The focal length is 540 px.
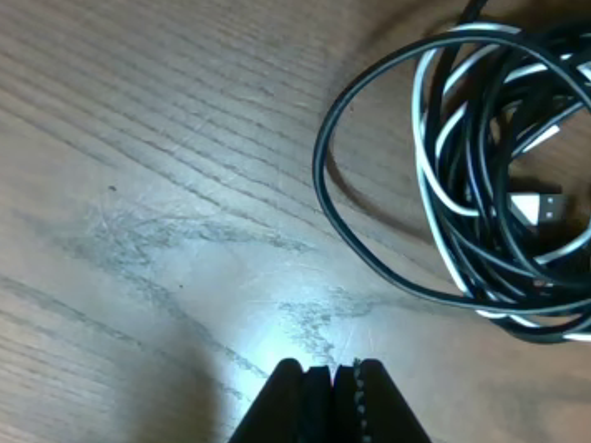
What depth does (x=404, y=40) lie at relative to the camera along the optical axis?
205 mm

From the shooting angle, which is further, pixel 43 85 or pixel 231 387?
pixel 231 387

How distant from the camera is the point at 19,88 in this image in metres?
0.222

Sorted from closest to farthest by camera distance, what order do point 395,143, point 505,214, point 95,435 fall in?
point 505,214, point 395,143, point 95,435

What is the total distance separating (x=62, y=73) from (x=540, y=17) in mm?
189

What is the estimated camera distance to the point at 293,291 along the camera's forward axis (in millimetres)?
244

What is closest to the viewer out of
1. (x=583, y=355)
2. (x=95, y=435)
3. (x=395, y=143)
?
(x=395, y=143)

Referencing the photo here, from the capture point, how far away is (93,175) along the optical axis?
0.233 meters

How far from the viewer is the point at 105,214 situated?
0.781ft

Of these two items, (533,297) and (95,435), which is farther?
(95,435)

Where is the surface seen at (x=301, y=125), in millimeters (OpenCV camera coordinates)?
(3, -39, 219)

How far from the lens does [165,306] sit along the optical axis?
0.826 feet

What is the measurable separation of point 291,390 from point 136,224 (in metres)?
0.174

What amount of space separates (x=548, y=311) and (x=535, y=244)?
0.036 metres

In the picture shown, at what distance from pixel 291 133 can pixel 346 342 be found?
101 millimetres

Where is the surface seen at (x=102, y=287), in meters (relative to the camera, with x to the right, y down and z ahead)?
(-0.087, 0.030, 0.250)

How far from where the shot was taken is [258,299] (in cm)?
24.7

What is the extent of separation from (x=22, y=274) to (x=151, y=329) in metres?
0.062

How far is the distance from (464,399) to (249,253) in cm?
12.5

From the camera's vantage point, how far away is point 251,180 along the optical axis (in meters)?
0.228

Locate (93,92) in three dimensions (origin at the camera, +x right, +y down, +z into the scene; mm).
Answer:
(-81, -52, 220)

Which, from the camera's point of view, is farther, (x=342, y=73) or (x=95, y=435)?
(x=95, y=435)

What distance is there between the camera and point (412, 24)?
0.202 m
